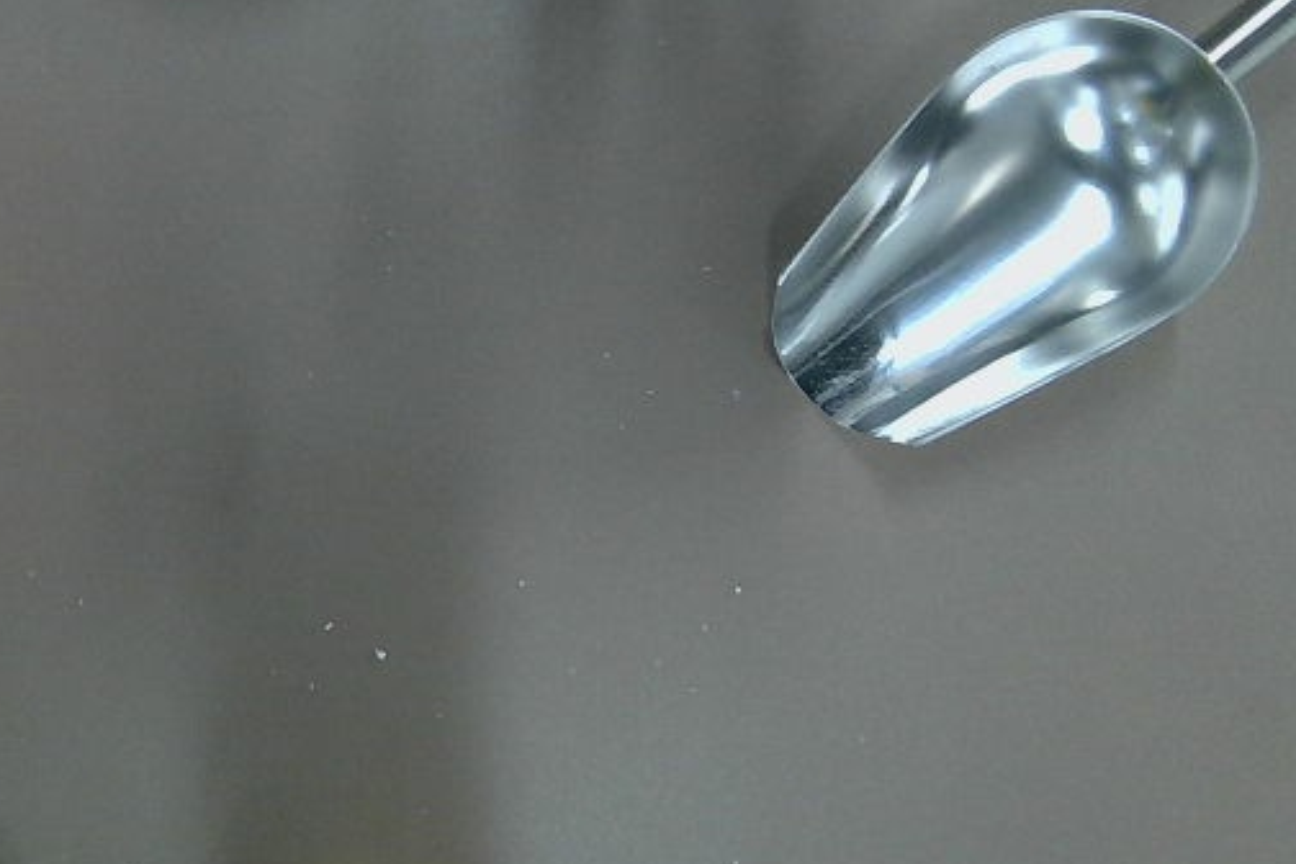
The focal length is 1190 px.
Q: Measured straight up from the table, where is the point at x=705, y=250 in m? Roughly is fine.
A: 0.00 m
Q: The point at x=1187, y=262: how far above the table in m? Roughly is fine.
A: 0.03 m
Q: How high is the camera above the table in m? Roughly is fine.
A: 0.39 m
